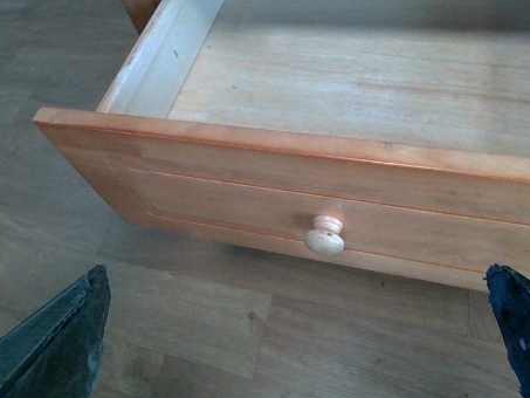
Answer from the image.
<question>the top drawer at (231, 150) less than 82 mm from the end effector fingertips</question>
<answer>no</answer>
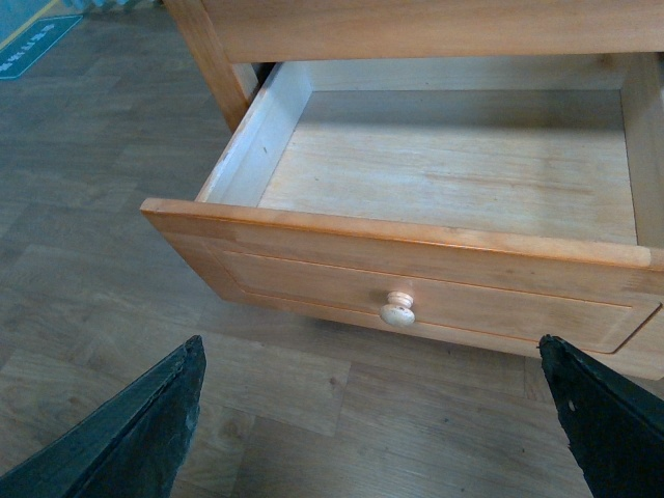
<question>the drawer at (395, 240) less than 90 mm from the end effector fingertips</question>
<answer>no</answer>
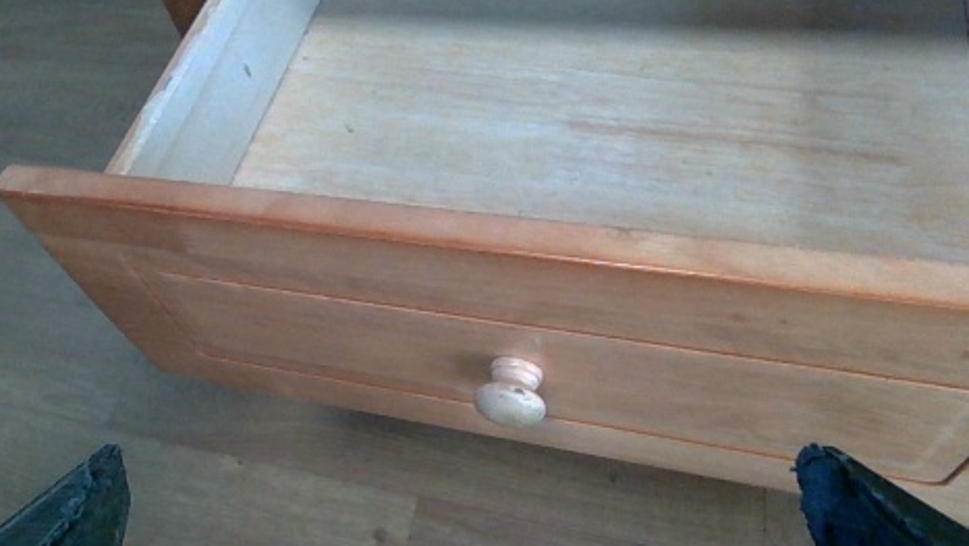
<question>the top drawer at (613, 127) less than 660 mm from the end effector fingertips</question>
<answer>yes</answer>
